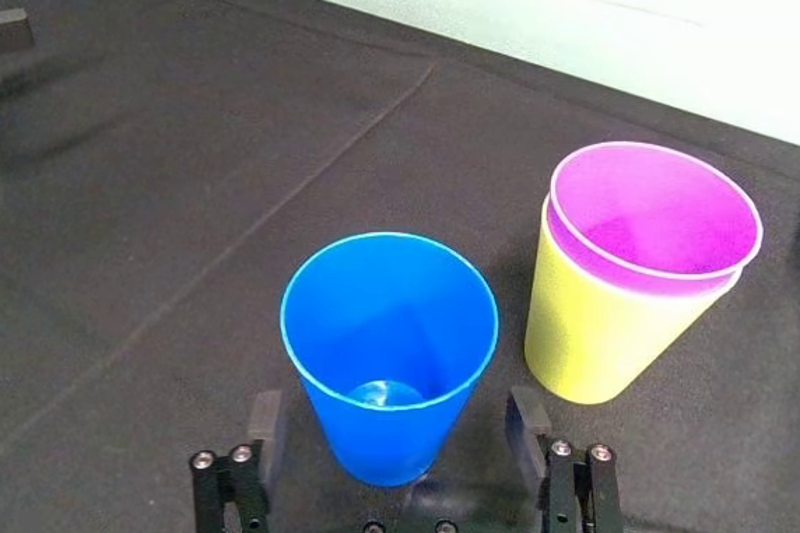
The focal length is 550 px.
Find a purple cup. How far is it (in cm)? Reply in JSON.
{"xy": [656, 216], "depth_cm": 20.8}
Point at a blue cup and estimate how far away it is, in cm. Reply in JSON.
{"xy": [390, 353], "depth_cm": 22.3}
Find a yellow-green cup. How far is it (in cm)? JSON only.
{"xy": [603, 332], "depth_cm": 18.4}
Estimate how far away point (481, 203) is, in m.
0.315
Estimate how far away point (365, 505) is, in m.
0.201
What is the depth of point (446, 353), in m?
0.203
